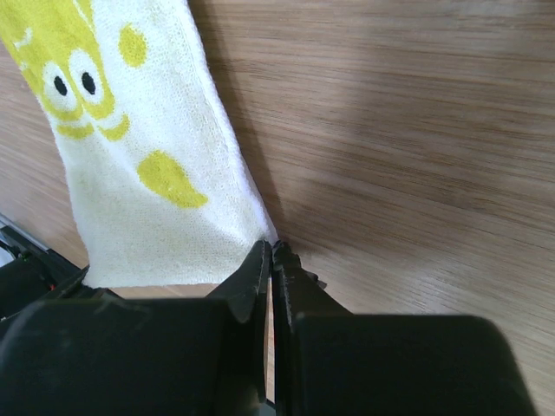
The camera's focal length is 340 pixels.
<question>Report fingertip-to-towel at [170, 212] range. [centimetres]</question>
<answer>Around 5.2 centimetres</answer>
